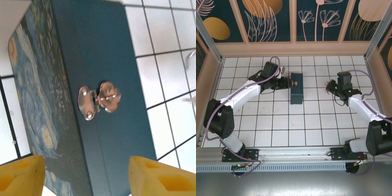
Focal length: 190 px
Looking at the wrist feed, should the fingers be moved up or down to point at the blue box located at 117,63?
up

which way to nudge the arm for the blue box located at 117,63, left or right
right

